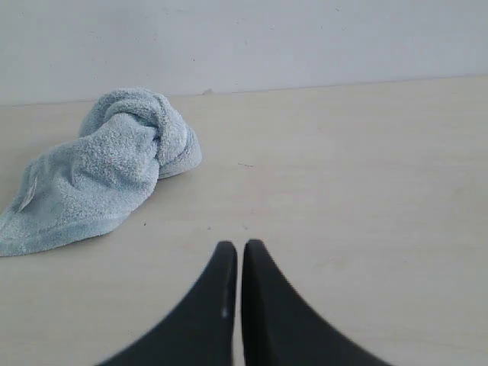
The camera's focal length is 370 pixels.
<question>I need to line up with the towel at 107,163. How far sideways (cm)? Answer in JSON. Count right as positive.</question>
<answer>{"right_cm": -13.0}</answer>
<question>What's the remaining forward stroke to the towel at 107,163 (cm)? Answer in JSON.</question>
<answer>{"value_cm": 25.1}</answer>
